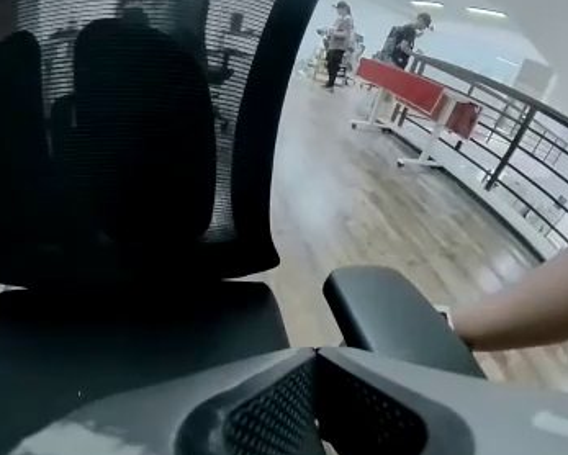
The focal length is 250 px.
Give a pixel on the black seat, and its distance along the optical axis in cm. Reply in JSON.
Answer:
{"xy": [102, 337], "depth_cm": 27.2}

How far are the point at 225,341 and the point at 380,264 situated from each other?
97.1 cm

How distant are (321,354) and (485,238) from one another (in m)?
1.872

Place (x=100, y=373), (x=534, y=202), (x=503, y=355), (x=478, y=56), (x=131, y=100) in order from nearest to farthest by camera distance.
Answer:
(x=131, y=100)
(x=100, y=373)
(x=503, y=355)
(x=534, y=202)
(x=478, y=56)

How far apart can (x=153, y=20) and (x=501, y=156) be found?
2.555m

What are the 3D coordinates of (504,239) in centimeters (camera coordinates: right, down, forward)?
(160.8, 8.9, 140.4)

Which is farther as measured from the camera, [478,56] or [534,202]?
[478,56]

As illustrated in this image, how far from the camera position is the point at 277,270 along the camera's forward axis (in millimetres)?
1013

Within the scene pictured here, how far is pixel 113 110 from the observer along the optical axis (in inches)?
7.80

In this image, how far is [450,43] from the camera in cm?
305.3

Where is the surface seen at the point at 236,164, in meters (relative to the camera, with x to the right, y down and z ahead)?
(-0.052, -0.068, 0.264)

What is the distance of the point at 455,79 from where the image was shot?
78.43 inches

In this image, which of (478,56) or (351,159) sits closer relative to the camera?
(351,159)

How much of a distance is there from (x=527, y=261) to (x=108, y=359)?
2172 millimetres

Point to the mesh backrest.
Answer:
(118, 76)

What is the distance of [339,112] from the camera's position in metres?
2.959

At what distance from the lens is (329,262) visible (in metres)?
1.082

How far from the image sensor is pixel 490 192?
68.53 inches

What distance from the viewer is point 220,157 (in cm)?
25.4
